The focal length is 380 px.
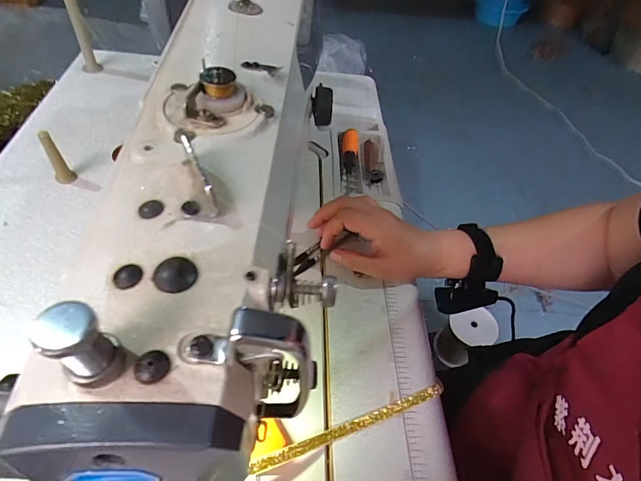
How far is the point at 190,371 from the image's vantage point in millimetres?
131

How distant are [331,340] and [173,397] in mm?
264

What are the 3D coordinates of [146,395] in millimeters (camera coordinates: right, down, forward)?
(-57, 50, 124)

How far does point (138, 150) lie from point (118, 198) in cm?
3.2

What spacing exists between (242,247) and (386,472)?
0.248 m

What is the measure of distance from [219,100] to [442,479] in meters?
0.331

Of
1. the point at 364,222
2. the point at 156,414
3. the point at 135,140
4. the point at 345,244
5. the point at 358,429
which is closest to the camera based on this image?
the point at 156,414

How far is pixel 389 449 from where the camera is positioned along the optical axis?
1.051 ft

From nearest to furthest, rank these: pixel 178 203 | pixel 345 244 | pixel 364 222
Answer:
1. pixel 178 203
2. pixel 364 222
3. pixel 345 244

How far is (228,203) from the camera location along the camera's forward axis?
180 mm

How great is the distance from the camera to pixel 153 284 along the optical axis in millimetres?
148

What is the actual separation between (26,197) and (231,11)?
13.12 inches

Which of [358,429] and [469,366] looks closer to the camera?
[358,429]

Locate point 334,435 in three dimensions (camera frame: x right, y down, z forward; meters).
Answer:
(0.012, 0.163, 0.320)

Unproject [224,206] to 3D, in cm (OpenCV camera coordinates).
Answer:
(-4.5, -1.6, 17.8)

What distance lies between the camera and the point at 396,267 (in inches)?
16.24

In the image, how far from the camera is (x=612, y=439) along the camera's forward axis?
25.4cm

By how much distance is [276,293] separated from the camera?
16.5cm

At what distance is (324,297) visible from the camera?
0.549ft

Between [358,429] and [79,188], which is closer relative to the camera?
[358,429]

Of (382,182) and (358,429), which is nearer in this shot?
(358,429)

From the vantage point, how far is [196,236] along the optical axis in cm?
16.5

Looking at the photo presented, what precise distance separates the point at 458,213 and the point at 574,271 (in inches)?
68.06
